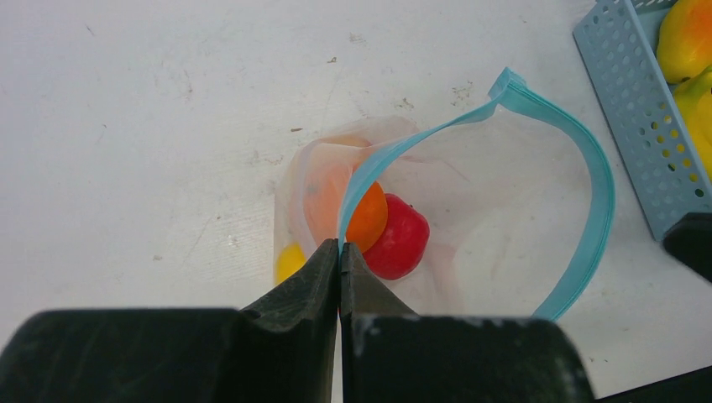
how far r the fingers from the red fruit
In millimetres, please.
Answer:
approximately 158 mm
